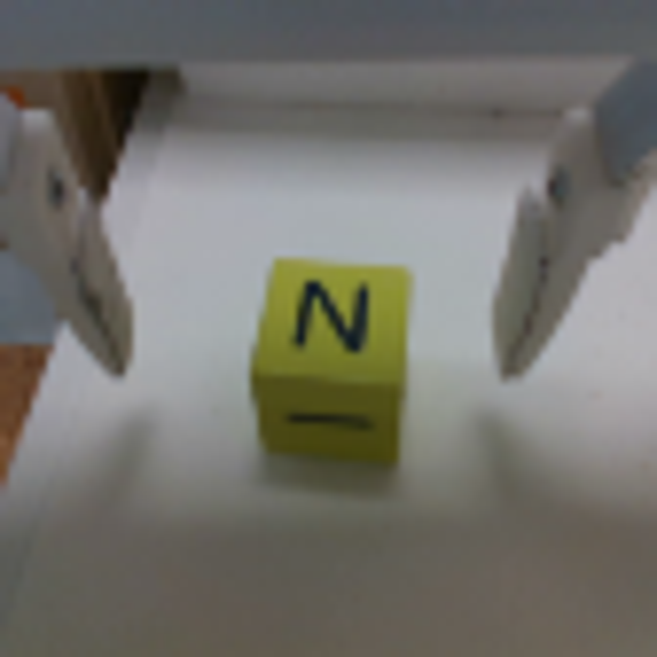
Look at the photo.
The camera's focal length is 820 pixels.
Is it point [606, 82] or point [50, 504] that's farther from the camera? point [606, 82]
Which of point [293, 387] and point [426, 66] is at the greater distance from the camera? point [426, 66]
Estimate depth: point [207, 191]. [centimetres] 26.3 cm
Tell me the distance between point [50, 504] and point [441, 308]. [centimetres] 11.4 cm
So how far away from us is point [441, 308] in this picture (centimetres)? 23.2 cm
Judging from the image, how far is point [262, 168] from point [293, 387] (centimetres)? 11.2 cm
